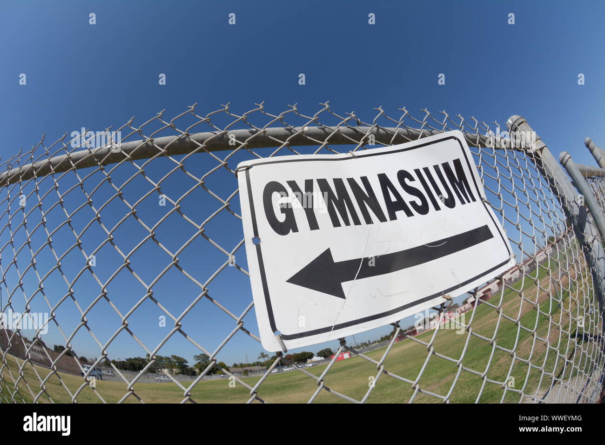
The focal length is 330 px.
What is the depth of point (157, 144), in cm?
63.8
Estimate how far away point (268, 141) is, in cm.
65.5
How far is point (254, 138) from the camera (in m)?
0.644
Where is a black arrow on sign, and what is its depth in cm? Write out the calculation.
Location: (387, 263)
Edge pixels: (287, 281), (492, 236)
Size in pixels = √((492 − 287)² + (281 − 236)²) = 210 px
Physical size ≈ 37.0 cm
Depth = focal length × physical size ÷ size in pixels = 330 × 37.0 ÷ 210 = 58.1 cm
